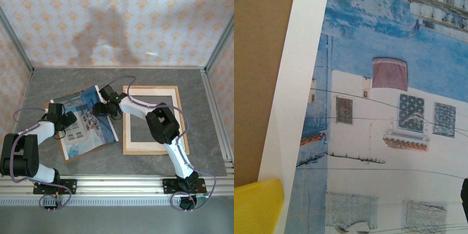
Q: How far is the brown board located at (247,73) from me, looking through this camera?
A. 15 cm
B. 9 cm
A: B.
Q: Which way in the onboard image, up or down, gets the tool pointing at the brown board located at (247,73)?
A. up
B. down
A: A.
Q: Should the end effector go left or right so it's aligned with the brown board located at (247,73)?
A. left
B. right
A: A.
